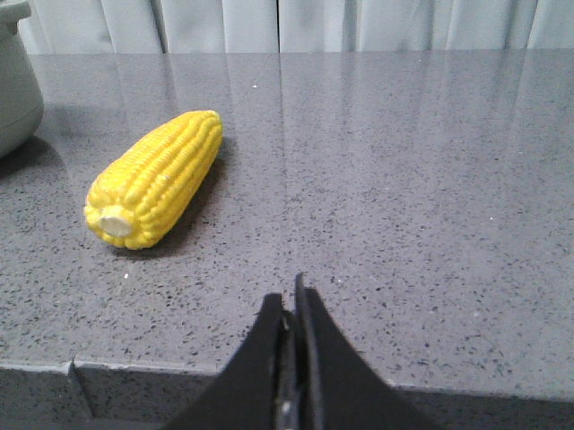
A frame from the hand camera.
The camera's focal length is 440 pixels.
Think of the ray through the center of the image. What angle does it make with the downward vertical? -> About 58°.
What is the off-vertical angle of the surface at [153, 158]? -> About 83°.
